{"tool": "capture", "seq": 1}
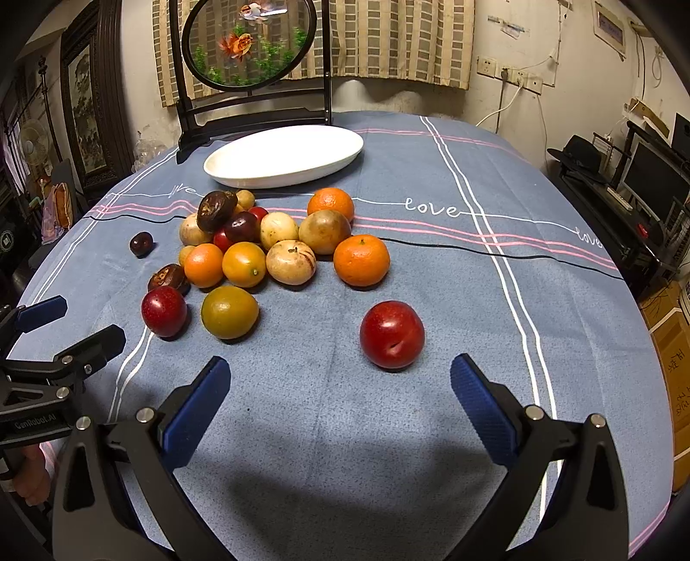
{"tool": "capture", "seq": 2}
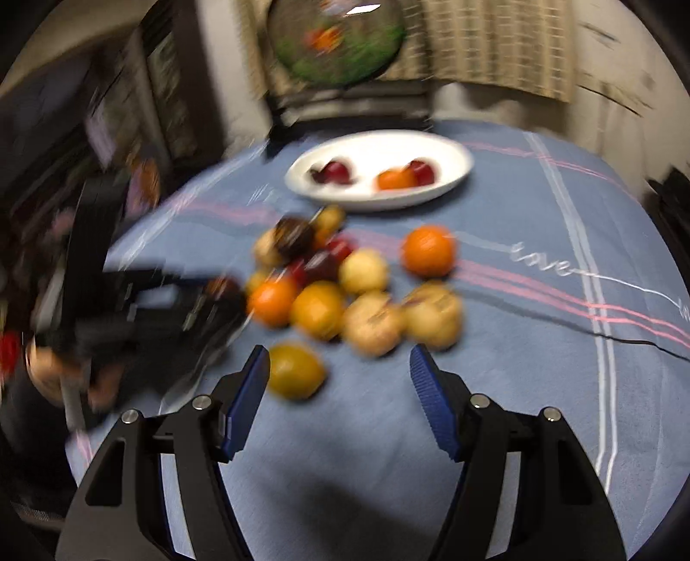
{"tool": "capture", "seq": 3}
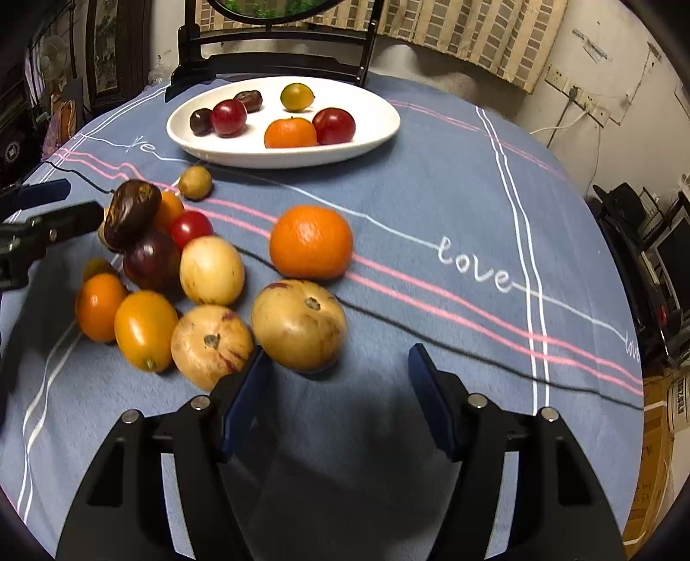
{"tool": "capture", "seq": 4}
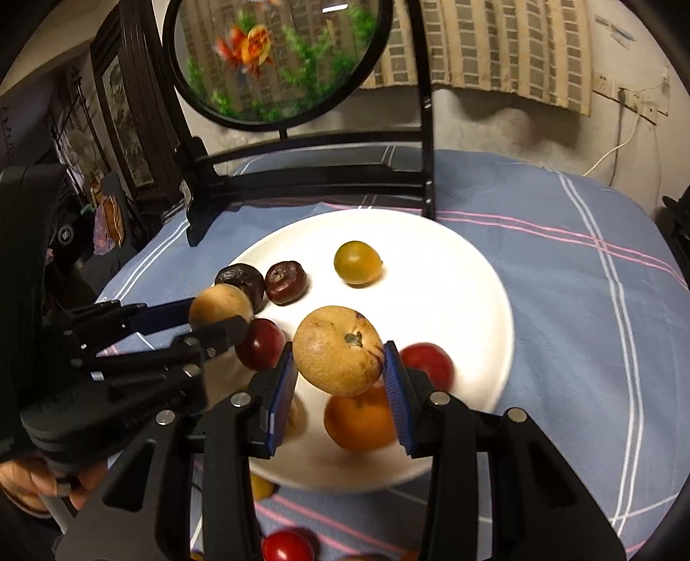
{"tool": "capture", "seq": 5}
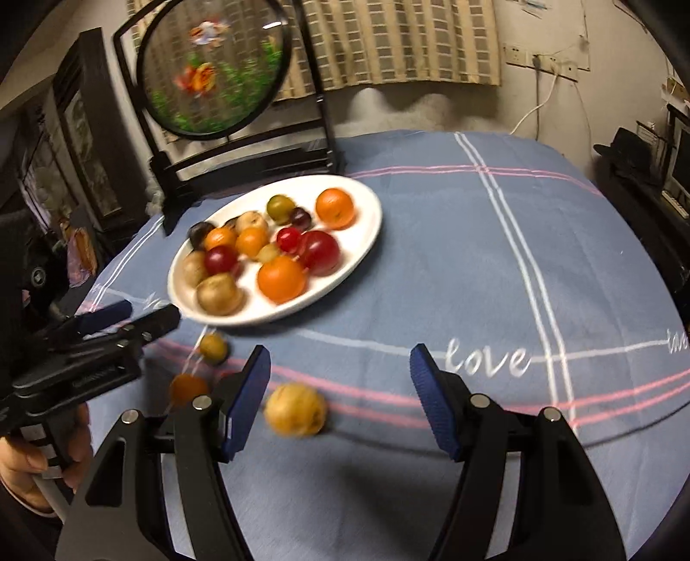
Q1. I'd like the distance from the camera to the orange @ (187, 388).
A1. Approximately 16.8 cm.

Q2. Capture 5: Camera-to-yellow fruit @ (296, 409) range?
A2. Approximately 14.7 cm.

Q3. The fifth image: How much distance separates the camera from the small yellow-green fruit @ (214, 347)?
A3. Approximately 20.3 cm.

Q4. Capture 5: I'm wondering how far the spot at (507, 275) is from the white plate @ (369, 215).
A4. Approximately 15.1 cm.

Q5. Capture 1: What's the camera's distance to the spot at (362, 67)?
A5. Approximately 78.8 cm.

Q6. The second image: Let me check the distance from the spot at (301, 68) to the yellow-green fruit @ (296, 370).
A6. Approximately 55.9 cm.

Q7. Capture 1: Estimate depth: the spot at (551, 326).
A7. Approximately 16.9 cm.

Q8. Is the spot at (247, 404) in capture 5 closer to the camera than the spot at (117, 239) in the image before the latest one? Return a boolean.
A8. True

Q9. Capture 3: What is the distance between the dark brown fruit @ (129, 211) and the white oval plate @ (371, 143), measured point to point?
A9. Approximately 18.2 cm.

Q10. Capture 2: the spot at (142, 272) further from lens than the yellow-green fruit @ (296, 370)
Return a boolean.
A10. True

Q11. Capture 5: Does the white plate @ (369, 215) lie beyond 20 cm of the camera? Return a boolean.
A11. True

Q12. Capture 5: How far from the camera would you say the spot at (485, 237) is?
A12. Approximately 23.8 cm.

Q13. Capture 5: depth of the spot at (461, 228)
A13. Approximately 25.6 cm.

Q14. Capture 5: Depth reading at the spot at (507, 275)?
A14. Approximately 20.3 cm.

